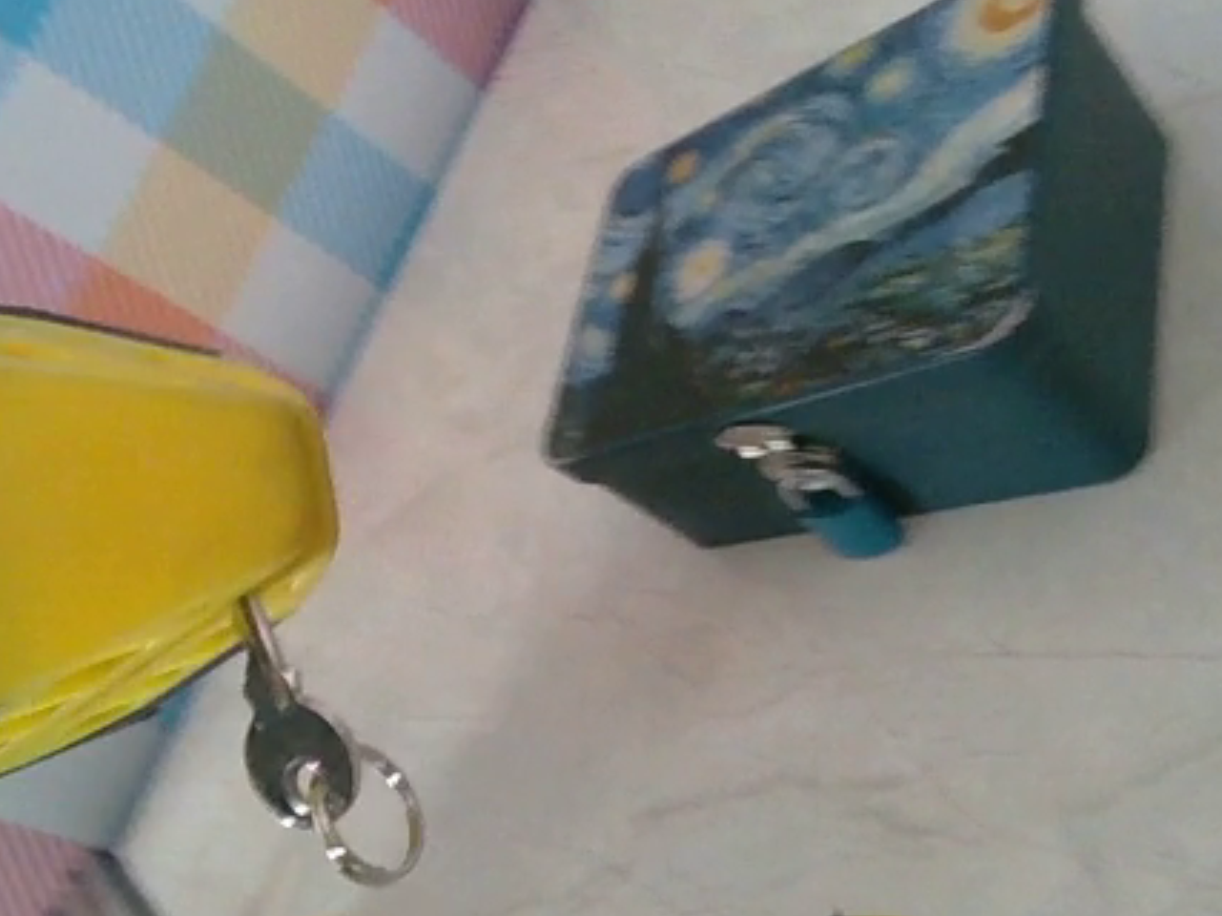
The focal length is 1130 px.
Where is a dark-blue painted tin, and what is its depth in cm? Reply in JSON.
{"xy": [865, 267], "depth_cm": 30.0}
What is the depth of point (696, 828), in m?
0.363
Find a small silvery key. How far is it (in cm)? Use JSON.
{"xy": [279, 748], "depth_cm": 11.6}
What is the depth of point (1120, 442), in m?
0.293
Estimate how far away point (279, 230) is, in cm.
77.7
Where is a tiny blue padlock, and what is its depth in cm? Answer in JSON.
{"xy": [854, 528], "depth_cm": 34.4}
